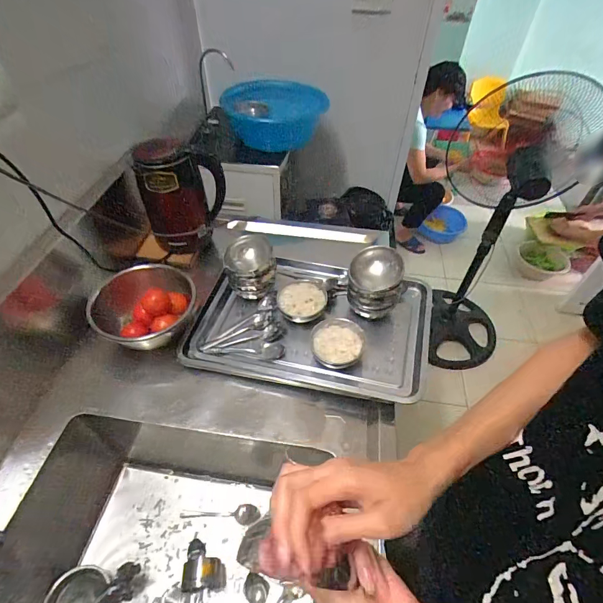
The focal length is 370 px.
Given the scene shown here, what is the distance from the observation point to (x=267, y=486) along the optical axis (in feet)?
2.80

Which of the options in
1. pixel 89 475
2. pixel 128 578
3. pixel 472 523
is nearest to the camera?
pixel 472 523

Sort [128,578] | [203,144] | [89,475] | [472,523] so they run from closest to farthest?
[472,523] < [128,578] < [89,475] < [203,144]

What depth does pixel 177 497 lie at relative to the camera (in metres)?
0.84

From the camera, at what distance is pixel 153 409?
706 mm

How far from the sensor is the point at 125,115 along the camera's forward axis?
3.733 ft

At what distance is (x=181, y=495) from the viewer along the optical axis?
0.84 m

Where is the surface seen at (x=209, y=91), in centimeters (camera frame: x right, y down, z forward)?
(-31.8, -73.0, 126.7)

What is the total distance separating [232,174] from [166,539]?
1.01m

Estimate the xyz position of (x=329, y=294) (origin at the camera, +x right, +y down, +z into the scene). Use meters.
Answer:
(0.066, -0.017, 0.854)

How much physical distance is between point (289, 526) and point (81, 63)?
137.4 cm

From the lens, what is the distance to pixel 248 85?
118.6 centimetres

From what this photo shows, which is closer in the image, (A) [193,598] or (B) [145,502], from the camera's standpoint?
(A) [193,598]

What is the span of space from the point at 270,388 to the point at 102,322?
0.38 meters

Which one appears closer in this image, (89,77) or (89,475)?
(89,475)

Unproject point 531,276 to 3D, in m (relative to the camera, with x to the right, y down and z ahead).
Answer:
(1.455, -0.155, 2.307)

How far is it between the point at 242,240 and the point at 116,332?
0.34m

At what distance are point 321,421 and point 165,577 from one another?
47.1 cm

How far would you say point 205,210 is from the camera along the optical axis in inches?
39.48

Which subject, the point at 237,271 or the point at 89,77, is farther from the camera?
the point at 89,77

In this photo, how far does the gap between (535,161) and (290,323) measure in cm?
112.8

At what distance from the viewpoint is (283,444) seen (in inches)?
26.99

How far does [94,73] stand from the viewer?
105.4 centimetres
